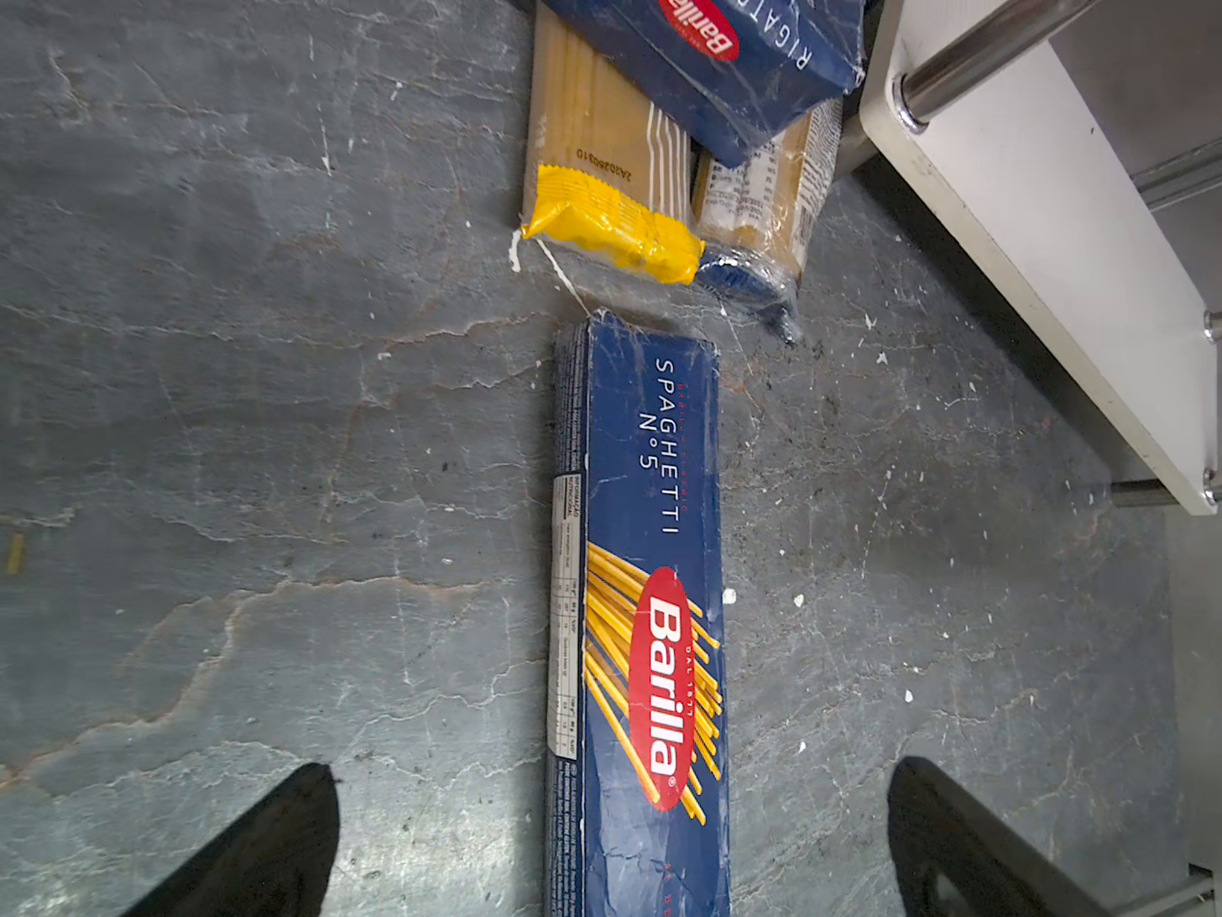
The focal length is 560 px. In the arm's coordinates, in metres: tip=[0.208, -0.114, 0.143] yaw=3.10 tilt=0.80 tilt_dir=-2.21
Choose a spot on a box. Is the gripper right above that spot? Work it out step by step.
Box: pixel (639, 653)
Going straight down, the gripper lands at: (426, 683)
Offset right in the image ≈ 0.069 m
Offset up in the image ≈ 0.010 m
Image right, in the arm's axes = (cos(yaw), sin(yaw)) = (cos(3.10), sin(3.10)) = (-0.999, 0.042)
Image up, in the arm's axes = (-sin(yaw), cos(yaw)) = (-0.042, -0.999)
Move = offset right · image right + offset up · image up = 0.069 · (-0.999, 0.042) + 0.010 · (-0.042, -0.999) = (-0.069, -0.007) m
Target = tip + move = (0.208, -0.114) + (-0.069, -0.007) = (0.139, -0.121) m
Length of the move = √((-0.069)² + (-0.007)²) = 0.069 m
Lined up (within 0.02 m)? 0.069 ≥ 0.02, so no
